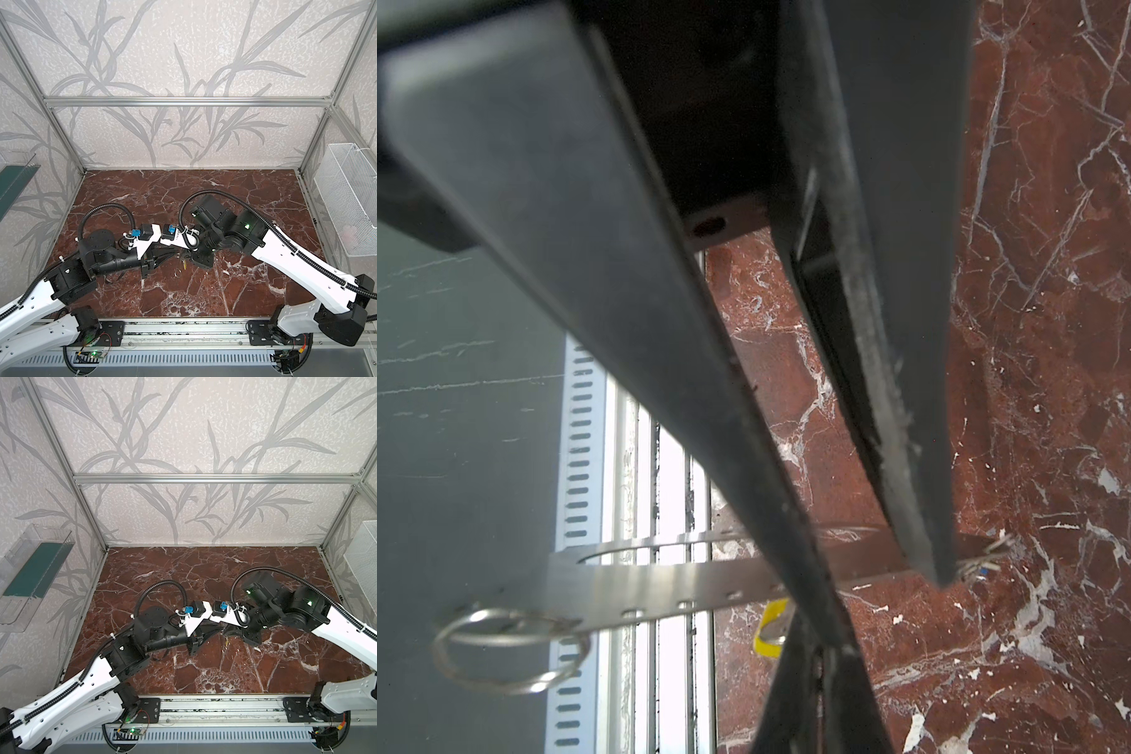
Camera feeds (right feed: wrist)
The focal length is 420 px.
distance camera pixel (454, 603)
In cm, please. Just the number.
39.1
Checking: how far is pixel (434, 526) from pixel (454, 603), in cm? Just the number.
6.3
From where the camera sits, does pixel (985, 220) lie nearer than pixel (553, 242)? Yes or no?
No.
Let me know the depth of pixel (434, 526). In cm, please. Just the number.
40.9
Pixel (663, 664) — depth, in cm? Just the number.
35.1
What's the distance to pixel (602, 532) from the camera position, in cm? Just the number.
38.2
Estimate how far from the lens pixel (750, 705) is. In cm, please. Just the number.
33.2
